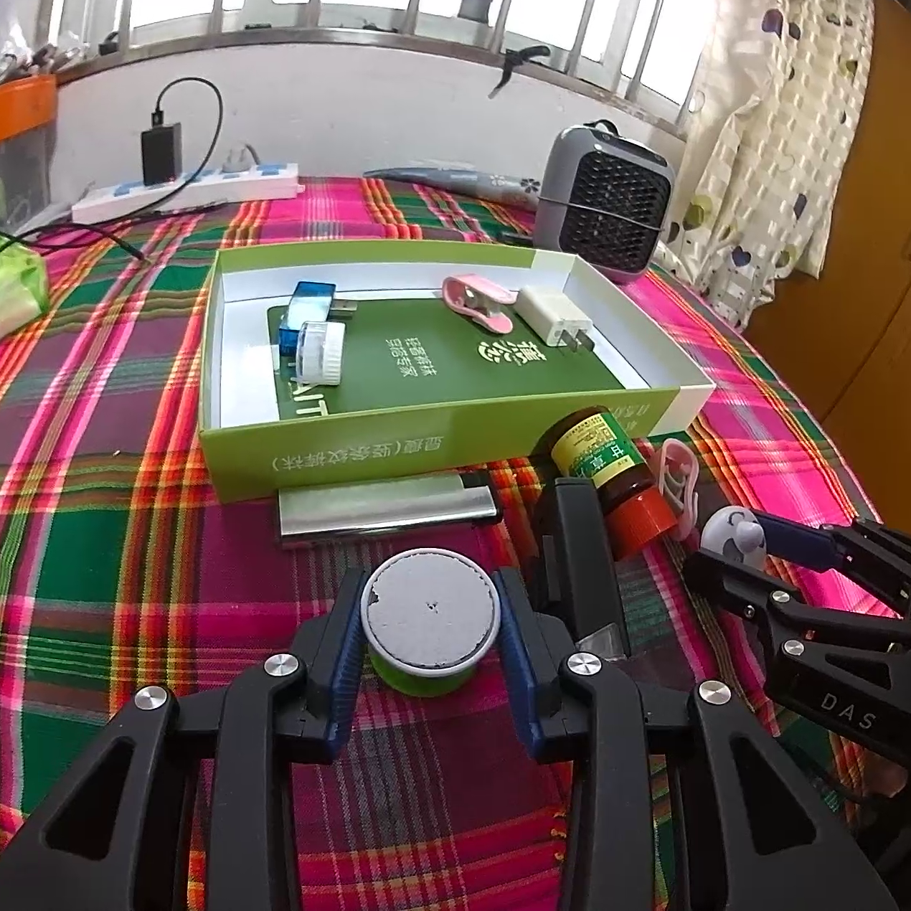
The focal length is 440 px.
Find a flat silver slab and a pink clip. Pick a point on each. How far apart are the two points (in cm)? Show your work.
Flat silver slab: pixel (386, 509), depth ~ 14.6 cm
Pink clip: pixel (475, 301), depth ~ 24.3 cm
Difference in the image plane ~ 11.7 cm
Depth difference = 24.3 - 14.6 = 9.7 cm
Distance = sqrt(difference in the image plane**2 + depth difference**2) = sqrt(11.7**2 + 9.7**2) = 15.2 cm
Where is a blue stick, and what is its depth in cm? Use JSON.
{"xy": [303, 309], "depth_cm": 20.1}
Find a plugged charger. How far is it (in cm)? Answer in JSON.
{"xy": [162, 156], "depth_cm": 30.6}
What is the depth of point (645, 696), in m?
0.070
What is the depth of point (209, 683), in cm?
10.5
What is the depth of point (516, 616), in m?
0.095
